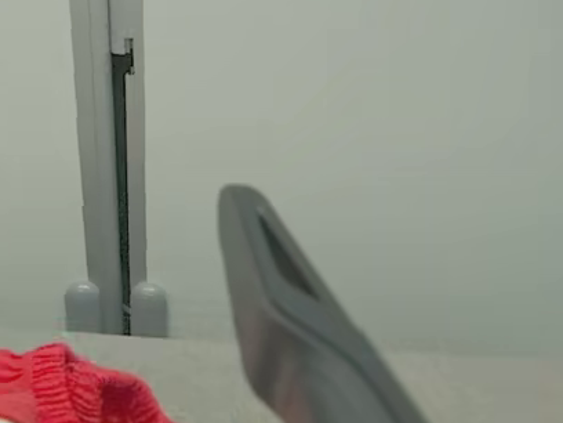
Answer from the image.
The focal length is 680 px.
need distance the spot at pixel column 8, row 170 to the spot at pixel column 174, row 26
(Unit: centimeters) 21.9
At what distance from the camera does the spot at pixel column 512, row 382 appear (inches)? 16.6
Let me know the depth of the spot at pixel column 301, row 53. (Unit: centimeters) 60.7
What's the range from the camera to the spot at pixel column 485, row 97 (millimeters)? 632
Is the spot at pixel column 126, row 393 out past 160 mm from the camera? Yes.
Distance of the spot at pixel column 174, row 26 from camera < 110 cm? Yes.
